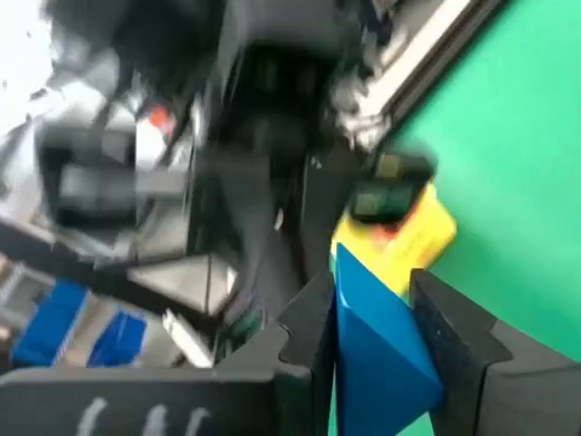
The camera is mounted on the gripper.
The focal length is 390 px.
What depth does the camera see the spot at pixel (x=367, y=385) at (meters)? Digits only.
0.077
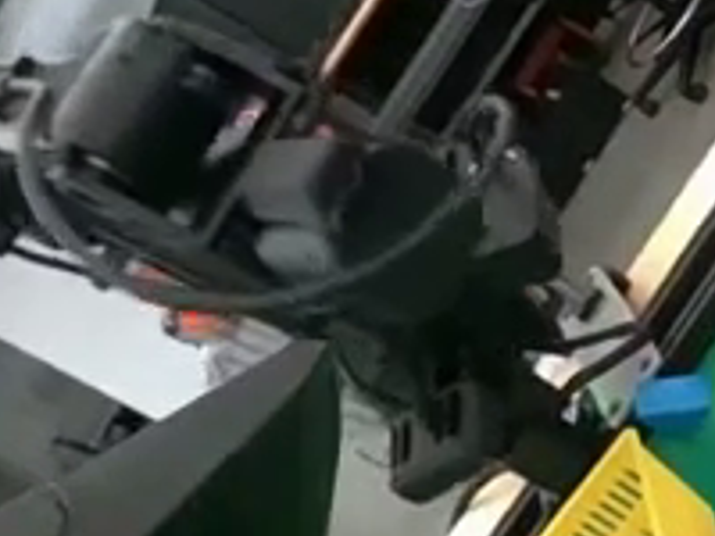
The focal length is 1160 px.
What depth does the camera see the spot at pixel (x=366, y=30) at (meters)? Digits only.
3.773
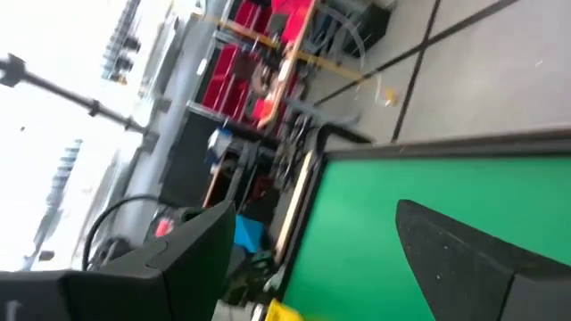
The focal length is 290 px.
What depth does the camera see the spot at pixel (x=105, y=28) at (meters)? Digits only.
3.584
